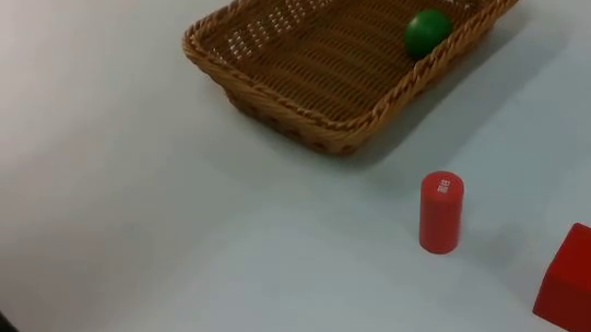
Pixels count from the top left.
Starting at the middle of the photo, does the path to the ball head towards or away from the left border?
Answer: away from
Viewed from the camera, which direction does the ball move if it trades places with the cube near [589, 283]: left or right?
Answer: right
